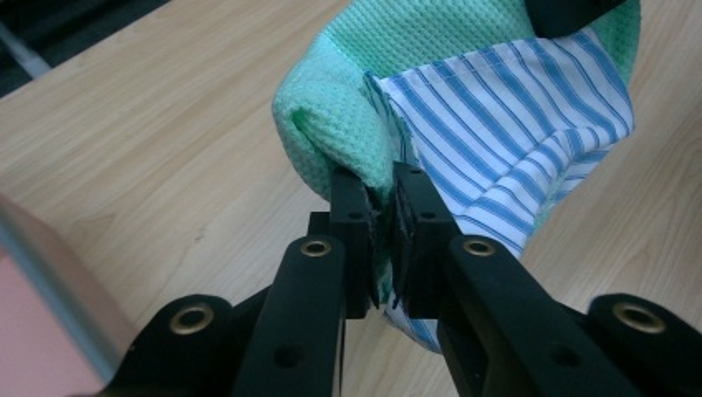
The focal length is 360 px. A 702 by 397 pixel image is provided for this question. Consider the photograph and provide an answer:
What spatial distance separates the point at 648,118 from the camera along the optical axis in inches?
11.26

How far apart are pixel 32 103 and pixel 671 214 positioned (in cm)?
51.5

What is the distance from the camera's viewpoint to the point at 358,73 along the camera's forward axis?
12.5 cm

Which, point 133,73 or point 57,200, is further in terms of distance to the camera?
point 133,73

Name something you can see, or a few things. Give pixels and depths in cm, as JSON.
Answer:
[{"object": "green cloth", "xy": [346, 123], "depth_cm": 9.5}]

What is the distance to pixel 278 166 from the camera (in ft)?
0.896

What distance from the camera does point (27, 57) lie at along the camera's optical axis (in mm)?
1311

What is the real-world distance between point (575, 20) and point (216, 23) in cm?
33.8

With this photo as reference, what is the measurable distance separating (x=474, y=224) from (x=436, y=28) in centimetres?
6.9

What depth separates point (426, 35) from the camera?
12.7 centimetres

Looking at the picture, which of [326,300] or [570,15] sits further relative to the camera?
[570,15]

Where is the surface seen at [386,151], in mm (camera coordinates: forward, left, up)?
(100, -10, 13)

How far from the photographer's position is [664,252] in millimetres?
231

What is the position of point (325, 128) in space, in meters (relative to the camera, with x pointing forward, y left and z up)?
(0.095, 0.007, 0.019)

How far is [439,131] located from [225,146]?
206 mm

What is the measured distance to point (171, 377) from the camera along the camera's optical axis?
0.049 meters

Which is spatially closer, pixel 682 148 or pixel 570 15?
pixel 570 15

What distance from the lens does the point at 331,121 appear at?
9.5 centimetres
